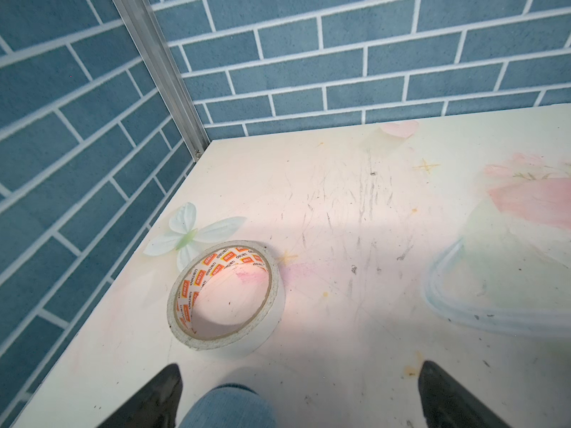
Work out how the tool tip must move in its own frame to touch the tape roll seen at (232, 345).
The hand-frame displacement from the fingertips to the tape roll seen at (232, 345) is 44 millimetres to the left, 50 millimetres down and 55 millimetres forward.
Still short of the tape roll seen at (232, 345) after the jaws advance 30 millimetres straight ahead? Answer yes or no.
Yes.
